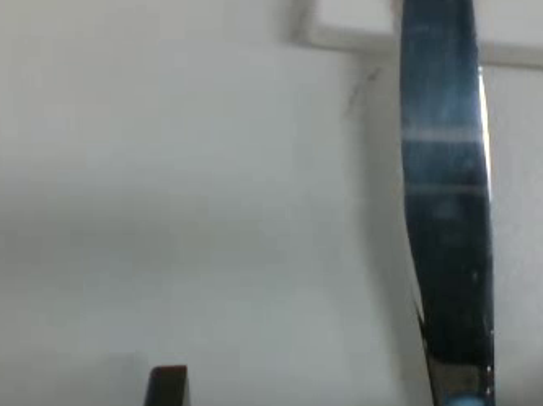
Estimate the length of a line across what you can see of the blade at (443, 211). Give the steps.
Physical size ~ 1.6 cm
Endpoints: (406, 213), (489, 209)
Apparent size = sqrt((489 - 406)**2 + (213 - 209)**2) = 83 px
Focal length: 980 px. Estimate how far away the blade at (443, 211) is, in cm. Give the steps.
Depth = focal length * physical size / apparent size = 980 * 1.6 / 83 = 18.9 cm
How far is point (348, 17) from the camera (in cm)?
19.3
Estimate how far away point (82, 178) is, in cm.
21.3
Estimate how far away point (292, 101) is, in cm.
20.8
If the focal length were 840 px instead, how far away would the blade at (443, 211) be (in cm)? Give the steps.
Depth = focal length * physical size / apparent size = 840 * 1.6 / 83 = 16.2 cm
